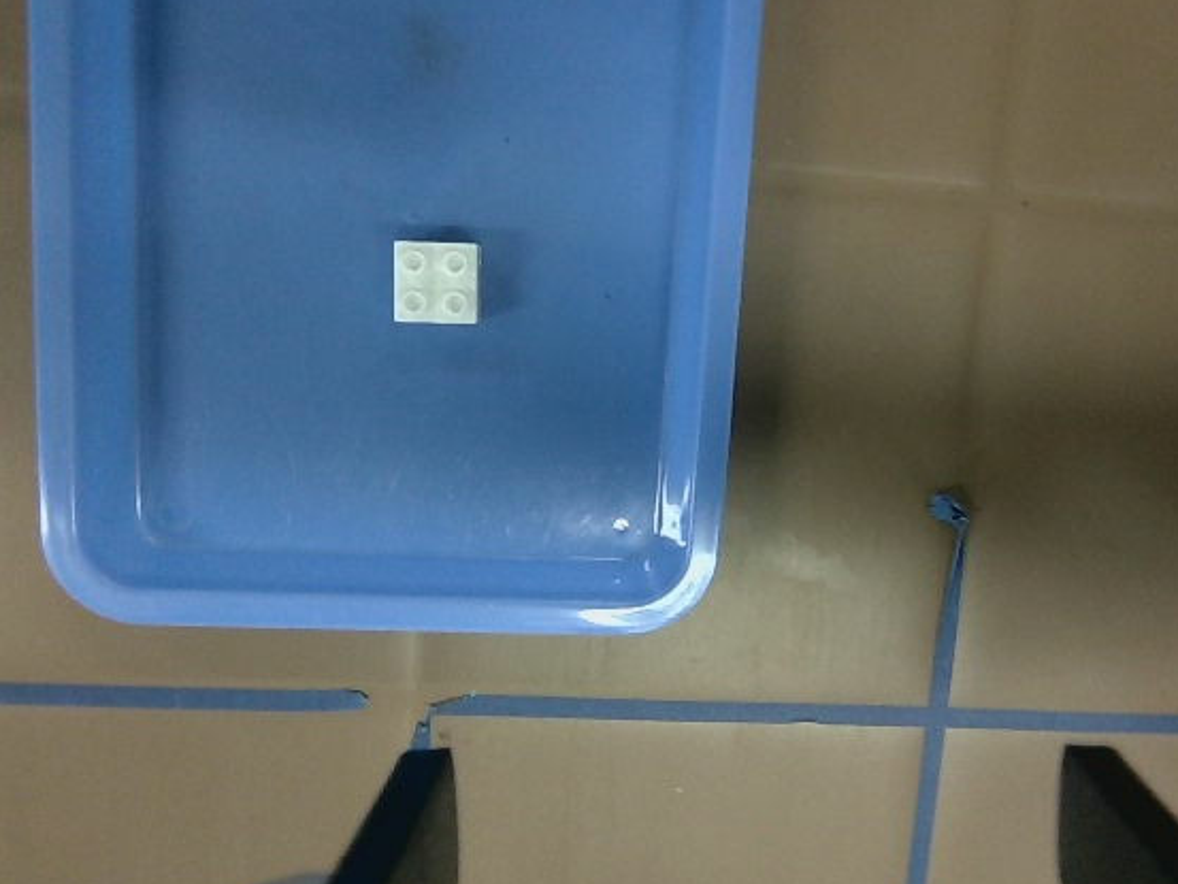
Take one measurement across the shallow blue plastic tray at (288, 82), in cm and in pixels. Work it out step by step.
Actual size ≈ 26.3 cm
Edge pixels: (37, 260), (740, 260)
Size in the image = 740 − 37 = 703 px
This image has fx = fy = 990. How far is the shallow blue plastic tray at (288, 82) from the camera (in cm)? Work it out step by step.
Depth = focal length × actual size / size in the image = 990 × 26.3 / 703 = 37.0 cm
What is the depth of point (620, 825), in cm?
46.0
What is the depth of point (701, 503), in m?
0.41
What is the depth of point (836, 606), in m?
0.45
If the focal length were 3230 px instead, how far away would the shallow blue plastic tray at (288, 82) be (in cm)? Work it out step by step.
Depth = focal length × actual size / size in the image = 3230 × 26.3 / 703 = 120.8 cm
